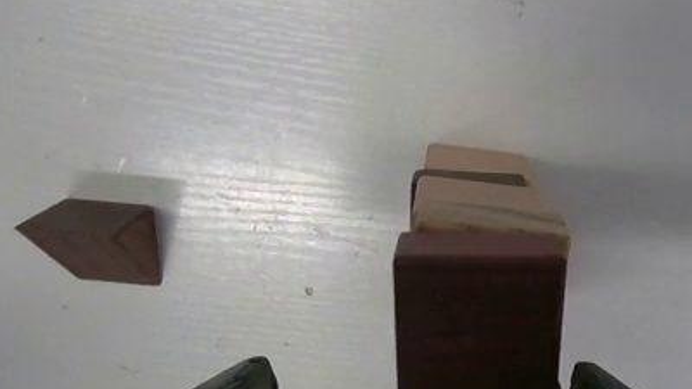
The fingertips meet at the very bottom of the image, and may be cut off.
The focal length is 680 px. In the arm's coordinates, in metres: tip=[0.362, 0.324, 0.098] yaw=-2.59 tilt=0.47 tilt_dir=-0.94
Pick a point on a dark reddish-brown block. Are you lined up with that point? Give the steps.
Dark reddish-brown block: at (104, 241)
Going straight down, the gripper lands at: (418, 378)
Offset right in the image: about -0.097 m
Offset up in the image: about 0.013 m
Image right, in the arm's axes = (cos(yaw), sin(yaw)) = (cos(-2.59), sin(-2.59)) = (-0.852, -0.524)
Image up, in the arm's axes = (-sin(yaw), cos(yaw)) = (0.524, -0.852)
Move = offset right * image right + offset up * image up = -0.097 * (-0.852, -0.524) + 0.013 * (0.524, -0.852) = (0.089, 0.040) m
New position = tip + move = (0.362, 0.324) + (0.089, 0.040) = (0.451, 0.364) m
Distance to move = sqrt(0.089^2 + 0.040^2) = 0.098 m
Lined up (within 0.02 m)? 0.098 >= 0.02, so no
